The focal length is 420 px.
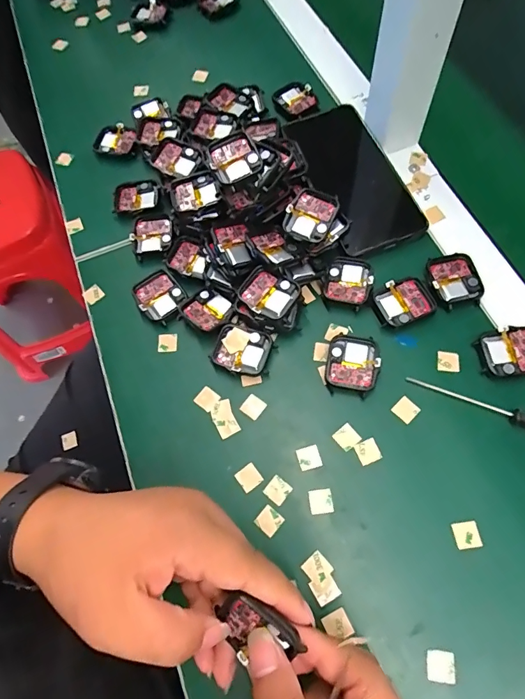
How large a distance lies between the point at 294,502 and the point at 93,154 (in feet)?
1.265

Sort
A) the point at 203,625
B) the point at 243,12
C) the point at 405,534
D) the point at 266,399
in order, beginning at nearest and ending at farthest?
1. the point at 203,625
2. the point at 405,534
3. the point at 266,399
4. the point at 243,12

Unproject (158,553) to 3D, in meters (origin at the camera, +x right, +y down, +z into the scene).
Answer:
(-0.051, 0.101, 0.209)

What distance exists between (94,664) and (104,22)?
0.692m

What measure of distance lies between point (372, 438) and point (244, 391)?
0.327 feet

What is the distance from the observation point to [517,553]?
0.276m

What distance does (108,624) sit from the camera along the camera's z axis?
20.2cm

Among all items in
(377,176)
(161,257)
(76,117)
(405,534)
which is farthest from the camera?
(76,117)

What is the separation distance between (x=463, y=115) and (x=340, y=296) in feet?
0.822

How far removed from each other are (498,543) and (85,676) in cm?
26.6

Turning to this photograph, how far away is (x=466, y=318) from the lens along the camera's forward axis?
0.330m

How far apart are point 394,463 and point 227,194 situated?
25.0 cm

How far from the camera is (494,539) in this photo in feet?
0.908

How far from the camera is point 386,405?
1.027ft

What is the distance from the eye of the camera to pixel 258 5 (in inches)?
20.25

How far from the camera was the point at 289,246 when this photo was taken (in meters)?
0.345

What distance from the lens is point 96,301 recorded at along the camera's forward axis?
1.217 feet

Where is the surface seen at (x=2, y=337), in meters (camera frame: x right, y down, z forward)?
(-0.604, -0.029, 0.984)

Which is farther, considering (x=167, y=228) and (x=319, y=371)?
(x=167, y=228)

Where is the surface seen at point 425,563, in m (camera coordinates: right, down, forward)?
(0.104, 0.137, 0.271)

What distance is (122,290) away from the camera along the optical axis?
0.372 m

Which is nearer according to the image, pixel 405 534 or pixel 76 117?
pixel 405 534

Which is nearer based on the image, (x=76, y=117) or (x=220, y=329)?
(x=220, y=329)
